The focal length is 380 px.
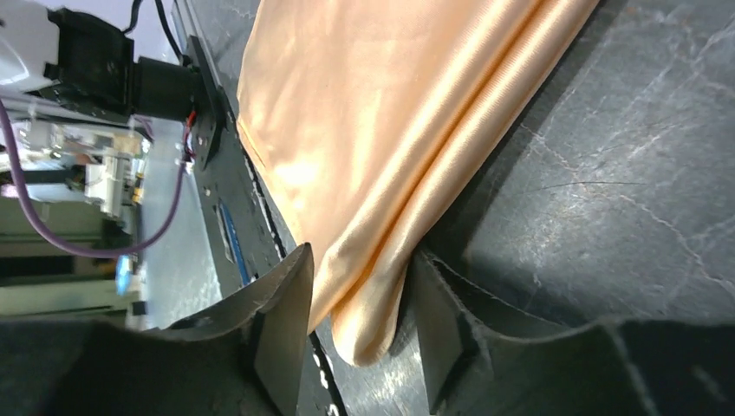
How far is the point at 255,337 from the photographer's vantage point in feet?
0.238

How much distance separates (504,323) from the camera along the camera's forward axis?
0.072 metres

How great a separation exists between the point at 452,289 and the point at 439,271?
0.015m

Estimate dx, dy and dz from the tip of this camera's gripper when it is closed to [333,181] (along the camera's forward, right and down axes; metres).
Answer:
(0.058, -0.016, -0.032)

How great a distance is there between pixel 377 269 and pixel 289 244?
113mm

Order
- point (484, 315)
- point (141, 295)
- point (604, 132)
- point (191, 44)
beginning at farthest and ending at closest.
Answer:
point (141, 295) > point (191, 44) > point (604, 132) > point (484, 315)

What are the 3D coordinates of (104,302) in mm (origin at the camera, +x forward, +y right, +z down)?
(5039, -3543, 1269)

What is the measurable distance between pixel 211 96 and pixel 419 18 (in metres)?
0.293

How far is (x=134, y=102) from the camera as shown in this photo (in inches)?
15.01

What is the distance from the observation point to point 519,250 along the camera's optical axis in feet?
0.393

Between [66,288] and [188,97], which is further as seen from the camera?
[66,288]

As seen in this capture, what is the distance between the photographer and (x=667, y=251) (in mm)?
90

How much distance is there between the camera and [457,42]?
0.116 meters

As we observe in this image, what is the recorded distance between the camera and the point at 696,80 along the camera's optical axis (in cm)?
8.7

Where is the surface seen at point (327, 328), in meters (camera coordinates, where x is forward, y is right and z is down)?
(0.207, -0.021, 0.066)

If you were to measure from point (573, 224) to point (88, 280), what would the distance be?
6376 millimetres

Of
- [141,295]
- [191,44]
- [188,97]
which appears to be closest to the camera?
[188,97]

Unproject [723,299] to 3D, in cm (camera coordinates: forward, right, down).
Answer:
(8.2, 7.9, 2.0)

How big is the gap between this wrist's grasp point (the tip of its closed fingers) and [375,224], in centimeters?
1.5

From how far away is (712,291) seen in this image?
0.273ft

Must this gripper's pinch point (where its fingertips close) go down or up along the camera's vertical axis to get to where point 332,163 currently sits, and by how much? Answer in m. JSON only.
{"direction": "up", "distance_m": 0.042}

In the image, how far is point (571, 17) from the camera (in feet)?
0.329

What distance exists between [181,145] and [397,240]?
453mm

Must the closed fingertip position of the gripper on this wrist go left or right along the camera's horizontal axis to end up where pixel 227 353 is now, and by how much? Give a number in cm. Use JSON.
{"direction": "left", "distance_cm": 2.0}

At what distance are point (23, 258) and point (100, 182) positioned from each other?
458.8 centimetres

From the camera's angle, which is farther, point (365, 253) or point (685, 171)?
point (365, 253)

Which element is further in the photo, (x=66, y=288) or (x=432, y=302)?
(x=66, y=288)
